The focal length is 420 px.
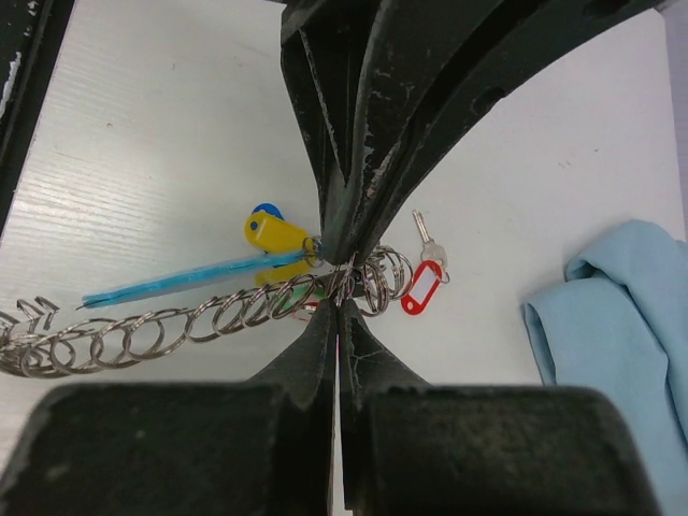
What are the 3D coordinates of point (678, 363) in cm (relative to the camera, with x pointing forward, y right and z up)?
(36.6, 29.5, -9.2)

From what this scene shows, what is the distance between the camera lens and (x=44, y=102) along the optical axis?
0.229 metres

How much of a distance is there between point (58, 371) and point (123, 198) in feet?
0.321

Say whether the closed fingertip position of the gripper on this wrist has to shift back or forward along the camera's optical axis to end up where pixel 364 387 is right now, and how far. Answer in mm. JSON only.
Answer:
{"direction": "back", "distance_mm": 76}

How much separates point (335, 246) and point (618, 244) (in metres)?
0.384

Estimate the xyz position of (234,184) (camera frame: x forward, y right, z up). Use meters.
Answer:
(0.272, -0.071, 0.049)

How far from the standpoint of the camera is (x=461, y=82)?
3.81 inches

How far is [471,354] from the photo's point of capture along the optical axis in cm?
34.1

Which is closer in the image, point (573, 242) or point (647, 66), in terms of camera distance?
point (573, 242)

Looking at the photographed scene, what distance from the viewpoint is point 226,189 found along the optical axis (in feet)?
0.881

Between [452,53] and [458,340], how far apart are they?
0.280m

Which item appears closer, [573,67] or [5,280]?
[5,280]

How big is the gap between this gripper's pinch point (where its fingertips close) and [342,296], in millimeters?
4

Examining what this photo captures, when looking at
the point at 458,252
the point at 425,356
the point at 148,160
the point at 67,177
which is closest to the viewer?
the point at 67,177

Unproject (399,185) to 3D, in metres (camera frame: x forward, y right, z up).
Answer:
(0.125, 0.017, 0.022)

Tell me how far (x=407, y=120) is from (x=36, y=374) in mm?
215

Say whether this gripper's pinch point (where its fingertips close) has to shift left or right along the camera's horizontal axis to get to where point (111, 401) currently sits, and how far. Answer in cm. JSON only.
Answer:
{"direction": "left", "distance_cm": 1.7}

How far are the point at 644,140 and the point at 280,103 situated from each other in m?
0.502

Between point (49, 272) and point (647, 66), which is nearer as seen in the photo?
point (49, 272)

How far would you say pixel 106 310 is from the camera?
0.225m

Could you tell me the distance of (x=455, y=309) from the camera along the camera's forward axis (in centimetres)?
34.1

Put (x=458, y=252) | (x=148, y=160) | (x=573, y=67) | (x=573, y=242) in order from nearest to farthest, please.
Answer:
(x=148, y=160)
(x=458, y=252)
(x=573, y=242)
(x=573, y=67)

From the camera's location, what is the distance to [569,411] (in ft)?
0.107

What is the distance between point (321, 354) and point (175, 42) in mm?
261

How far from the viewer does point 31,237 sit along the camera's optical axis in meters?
0.216

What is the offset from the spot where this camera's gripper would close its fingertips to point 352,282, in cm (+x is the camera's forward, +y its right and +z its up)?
(1.2, 0.5, 0.8)

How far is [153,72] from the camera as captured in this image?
0.260m
